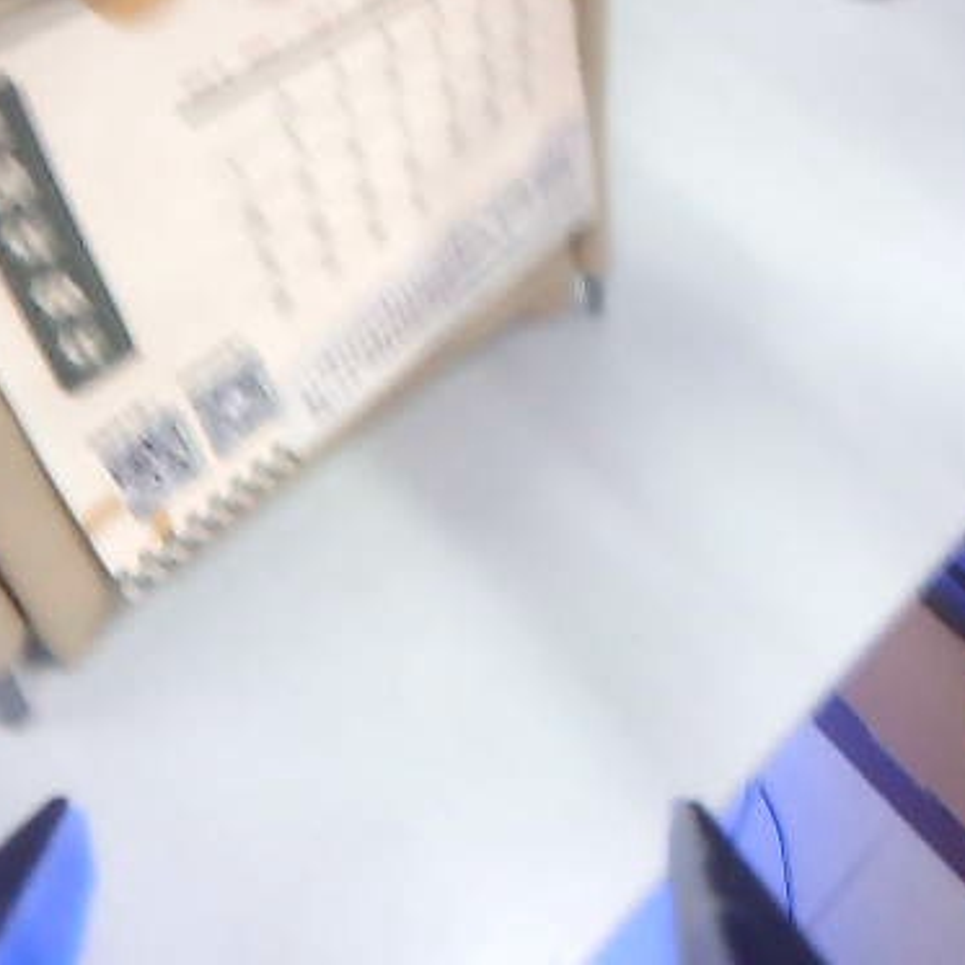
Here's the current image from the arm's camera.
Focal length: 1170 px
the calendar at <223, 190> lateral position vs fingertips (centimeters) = left: 4
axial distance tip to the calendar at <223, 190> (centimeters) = 15
